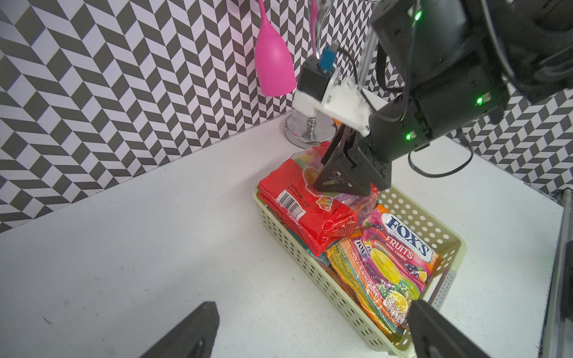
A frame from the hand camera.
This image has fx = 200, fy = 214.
Going 8 cm along the direction the fingers point: short of the red candy bag seen at x=323, y=217 still? (Y/N)
Y
what sideways move puts the gripper in line with the red candy bag seen at x=323, y=217, in centimetres? Tell me briefly.
3.1 cm to the right or so.
